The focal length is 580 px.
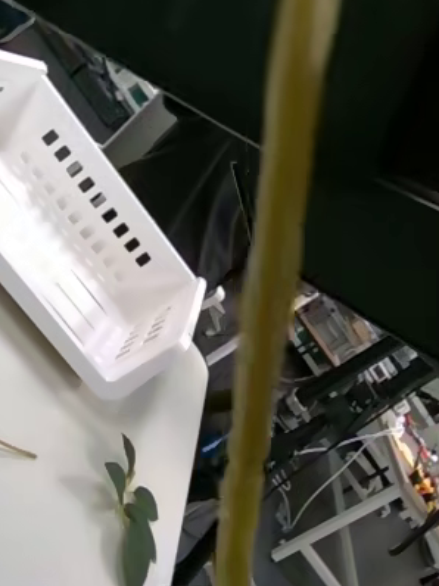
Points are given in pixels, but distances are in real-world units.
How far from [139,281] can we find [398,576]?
3.604m

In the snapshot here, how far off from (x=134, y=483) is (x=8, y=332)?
0.196 metres

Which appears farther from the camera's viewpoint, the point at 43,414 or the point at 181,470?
the point at 181,470

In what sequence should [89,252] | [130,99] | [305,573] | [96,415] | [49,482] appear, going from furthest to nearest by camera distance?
[130,99] > [305,573] > [89,252] > [96,415] > [49,482]

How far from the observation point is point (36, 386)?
531mm

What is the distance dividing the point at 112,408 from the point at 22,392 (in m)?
0.138

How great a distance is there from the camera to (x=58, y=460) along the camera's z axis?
19.45 inches

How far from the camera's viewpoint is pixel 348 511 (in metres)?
2.628

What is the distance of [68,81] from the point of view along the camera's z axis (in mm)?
4350

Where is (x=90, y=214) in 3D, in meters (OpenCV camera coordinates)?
(-0.176, -0.107, 0.796)

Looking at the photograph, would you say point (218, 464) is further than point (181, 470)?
Yes

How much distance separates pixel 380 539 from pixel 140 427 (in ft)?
12.097

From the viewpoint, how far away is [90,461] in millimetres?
533

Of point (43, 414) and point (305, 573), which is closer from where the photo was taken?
point (43, 414)

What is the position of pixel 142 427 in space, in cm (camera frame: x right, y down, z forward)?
(-8.9, 15.5, 65.7)

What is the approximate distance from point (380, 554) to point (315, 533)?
1281mm

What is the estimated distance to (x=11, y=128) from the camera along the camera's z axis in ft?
2.506

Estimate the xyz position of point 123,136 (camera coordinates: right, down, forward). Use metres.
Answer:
(-0.245, -0.397, 1.484)

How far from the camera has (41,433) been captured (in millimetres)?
496

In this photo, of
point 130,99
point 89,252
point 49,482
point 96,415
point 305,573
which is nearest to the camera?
point 49,482

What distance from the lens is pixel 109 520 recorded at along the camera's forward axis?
50.5cm

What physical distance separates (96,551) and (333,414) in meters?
0.500

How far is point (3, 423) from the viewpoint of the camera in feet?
1.520
